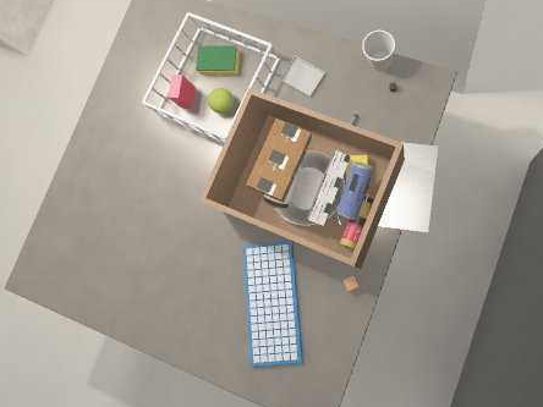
Q1. How far into the scene is the keyboard at (272, 304), counting from the camera in feet?
A1. Approximately 4.8 ft.

Q2. Checking: how far is the box at (279, 160) from my camera right now in feet?
A2. Approximately 4.4 ft.

Q3. Checking: how far is the sponge at (218, 60) from my camera right now in feet?
A3. Approximately 5.1 ft.

Q4. Quick one: depth of the bottle at (356, 225) in feet?
A4. Approximately 4.6 ft.

